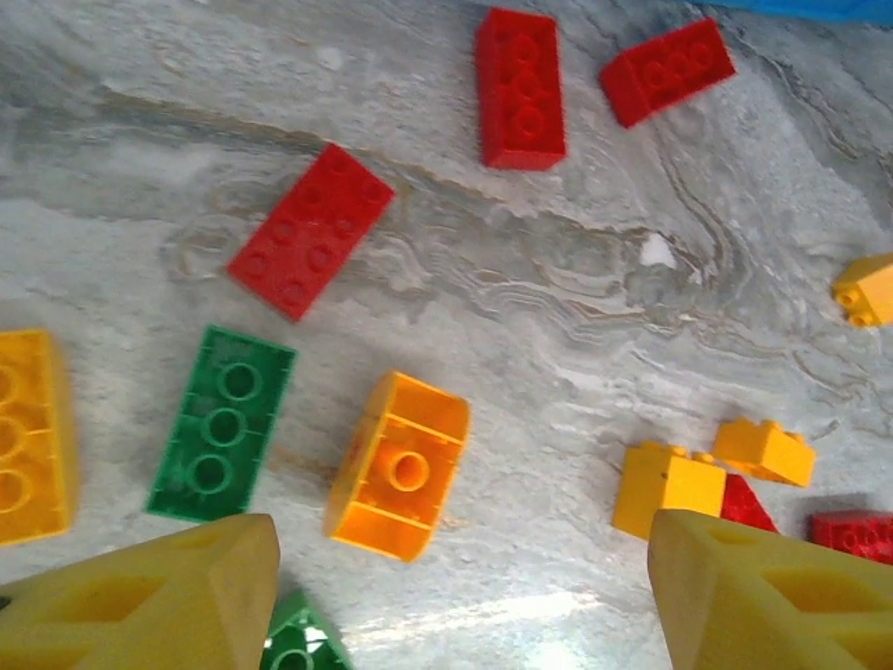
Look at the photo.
Q1. To tow the studs-up red brick at (302,244) over to the orange-yellow brick at (38,452), which way should the robot drag it, left or right?
A1. Left

Q2. Project the centers of the studs-up red brick at (302,244) and the orange-yellow brick at (38,452) onto the image's horizontal axis. Which end of the resulting interval, right or left, comes from the studs-up red brick at (302,244)?
A2. Right

Q3. Cropping slivers off the image's lower edge, which object is lost sooner, the studs-up red brick at (302,244) or the orange-yellow brick at (38,452)?
A3. The orange-yellow brick

